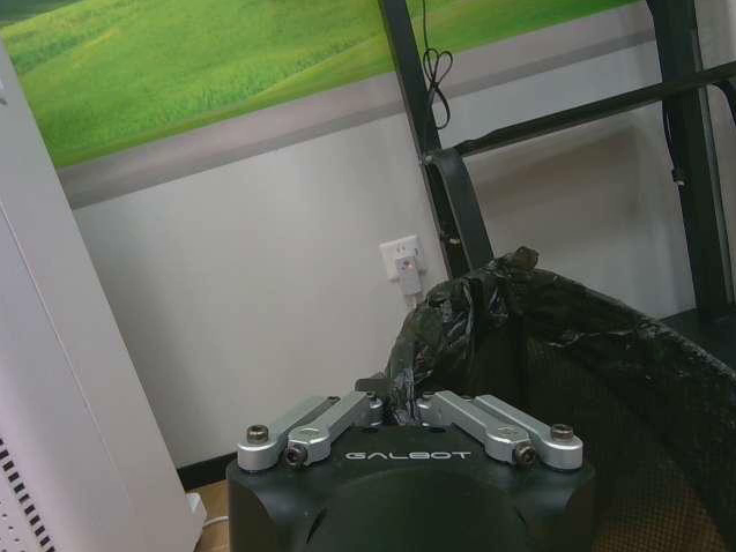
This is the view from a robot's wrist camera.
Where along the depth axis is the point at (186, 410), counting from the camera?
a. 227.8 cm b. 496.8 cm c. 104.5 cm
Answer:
c
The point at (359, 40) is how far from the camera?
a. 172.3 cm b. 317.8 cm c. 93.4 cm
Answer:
c
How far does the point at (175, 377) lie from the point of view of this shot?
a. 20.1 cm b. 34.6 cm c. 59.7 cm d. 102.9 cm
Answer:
d
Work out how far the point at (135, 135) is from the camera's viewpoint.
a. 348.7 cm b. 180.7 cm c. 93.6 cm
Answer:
c
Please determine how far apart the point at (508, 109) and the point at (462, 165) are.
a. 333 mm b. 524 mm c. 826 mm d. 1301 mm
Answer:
a
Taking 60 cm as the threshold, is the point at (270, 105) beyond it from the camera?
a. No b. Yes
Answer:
b
